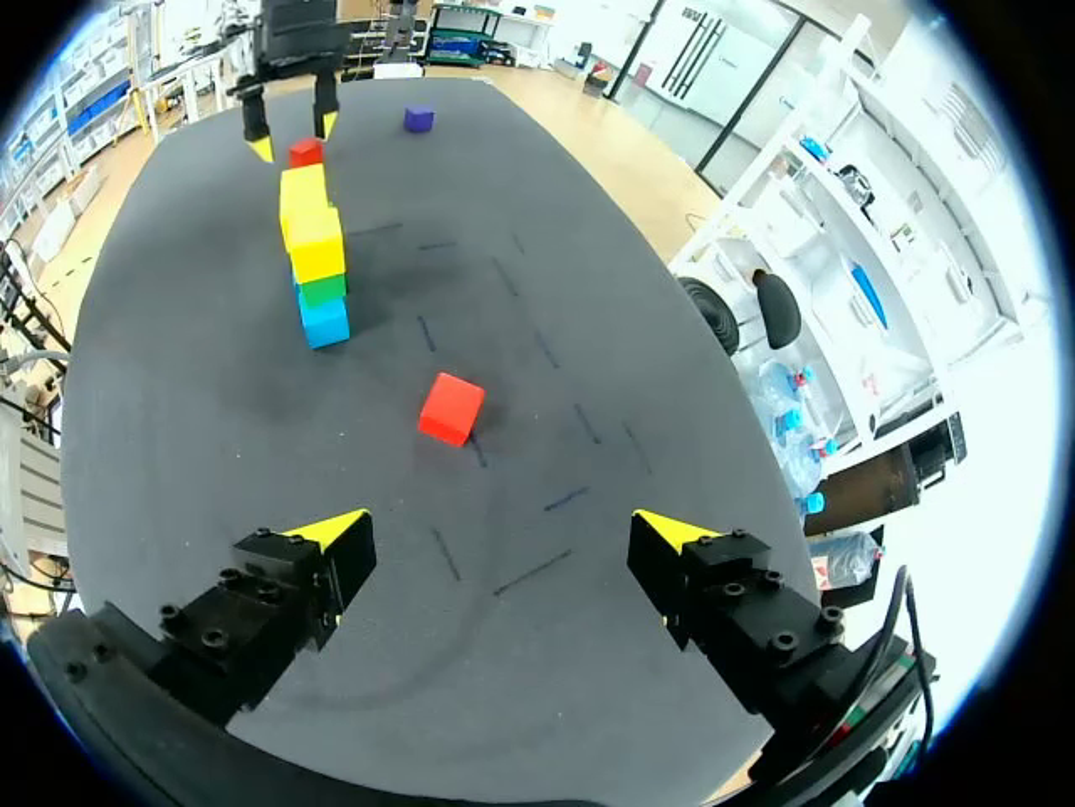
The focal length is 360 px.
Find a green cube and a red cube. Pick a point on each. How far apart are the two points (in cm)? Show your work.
Green cube: at (319, 293), depth ≈ 18.6 cm
Red cube: at (449, 412), depth ≈ 20.2 cm
Difference across the image ≈ 10.7 cm
Depth difference = 20.2 - 18.6 = 1.6 cm
Distance = √(difference across the image² + depth difference²) = √(10.7² + 1.6²) = 10.8 cm
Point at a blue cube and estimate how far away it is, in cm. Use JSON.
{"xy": [326, 327], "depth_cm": 20.8}
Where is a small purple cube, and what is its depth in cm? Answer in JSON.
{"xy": [420, 116], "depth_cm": 35.3}
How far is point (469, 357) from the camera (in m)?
0.254
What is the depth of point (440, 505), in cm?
20.6
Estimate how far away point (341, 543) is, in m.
0.079
